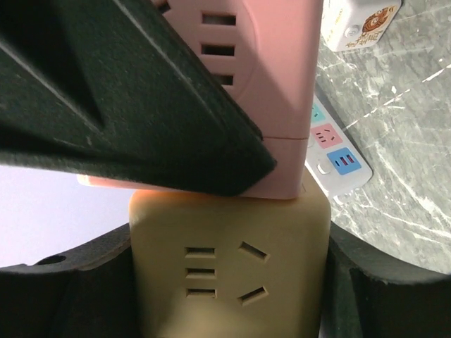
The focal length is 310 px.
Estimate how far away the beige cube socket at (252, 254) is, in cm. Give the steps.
Physical size ≈ 5.3 cm
Edges: (133, 254), (325, 254)
Size in the image = 325 − 133 = 192 px
Distance from the camera = focal length × physical size / size in the image = 310 × 5.3 / 192 = 8.6 cm
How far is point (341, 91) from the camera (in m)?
0.404
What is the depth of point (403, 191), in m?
0.334
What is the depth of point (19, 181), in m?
0.612
